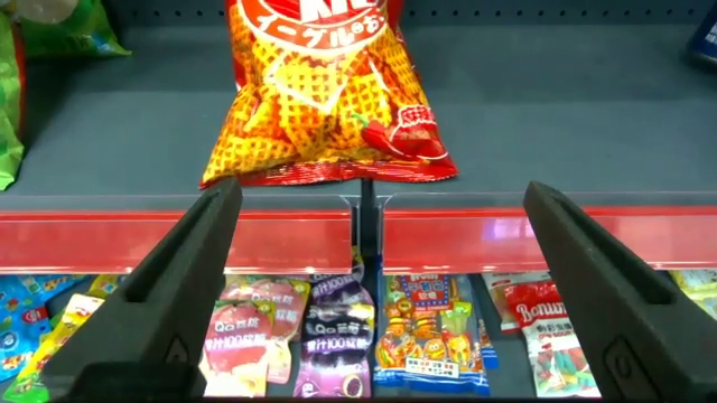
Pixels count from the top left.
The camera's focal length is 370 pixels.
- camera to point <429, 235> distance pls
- about 21.9 centimeters
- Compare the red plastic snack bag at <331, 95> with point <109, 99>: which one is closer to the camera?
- the red plastic snack bag at <331, 95>
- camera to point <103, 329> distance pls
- about 6.9 centimeters
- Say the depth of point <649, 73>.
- about 34.1 centimeters
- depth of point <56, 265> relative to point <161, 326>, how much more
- about 16.1 centimeters
